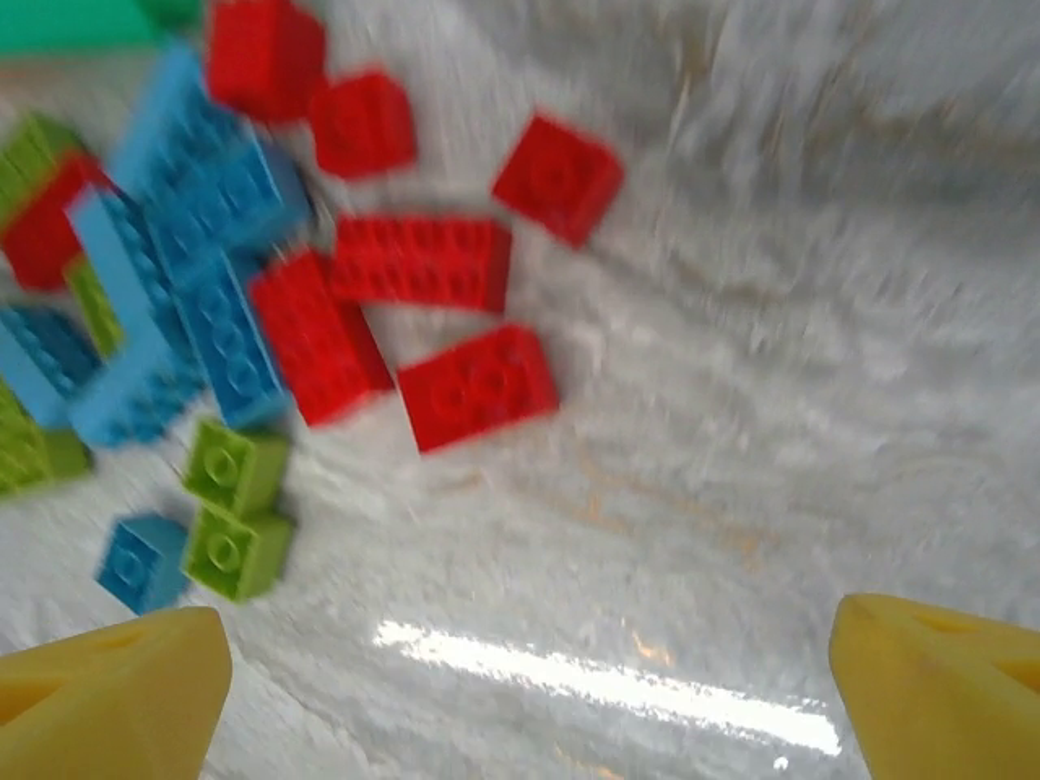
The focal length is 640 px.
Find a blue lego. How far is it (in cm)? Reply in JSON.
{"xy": [138, 572], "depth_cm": 26.8}
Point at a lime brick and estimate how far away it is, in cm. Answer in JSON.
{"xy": [236, 556], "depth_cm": 24.9}
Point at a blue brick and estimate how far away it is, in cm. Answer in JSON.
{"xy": [49, 358], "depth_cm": 28.0}
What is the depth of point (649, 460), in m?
0.215
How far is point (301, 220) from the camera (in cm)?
25.9
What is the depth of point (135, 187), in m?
0.258
